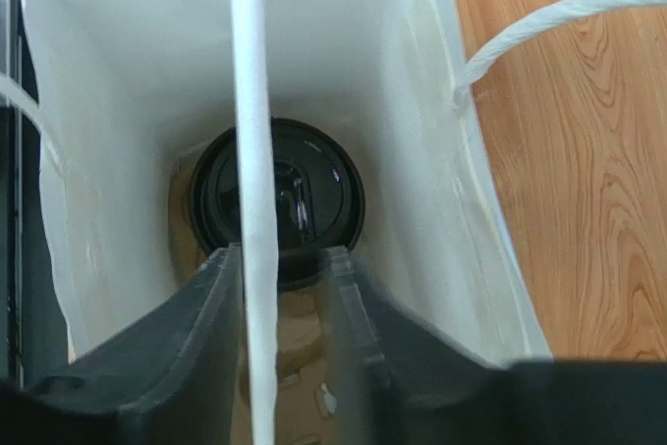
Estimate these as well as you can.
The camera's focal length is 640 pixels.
Could you estimate how far the takeout coffee near column 301, row 183 is from the fingertips of the gripper?
A: 82mm
B: 163mm
B
